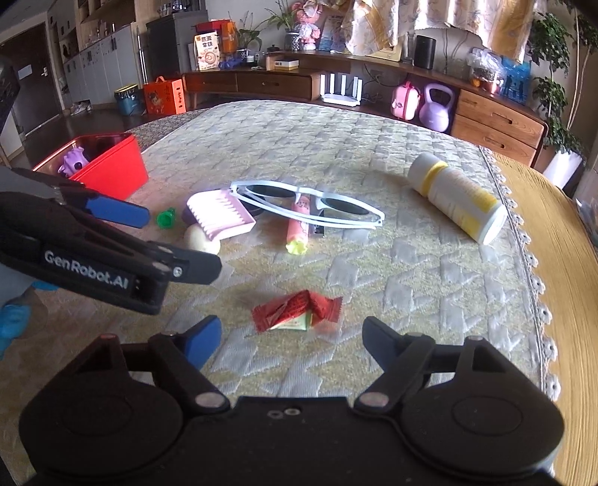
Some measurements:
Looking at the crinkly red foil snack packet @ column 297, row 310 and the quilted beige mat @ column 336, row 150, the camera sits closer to the crinkly red foil snack packet.
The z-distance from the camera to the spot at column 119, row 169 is 25.2 cm.
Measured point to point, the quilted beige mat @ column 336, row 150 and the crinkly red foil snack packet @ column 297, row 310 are 25.4 cm apart.
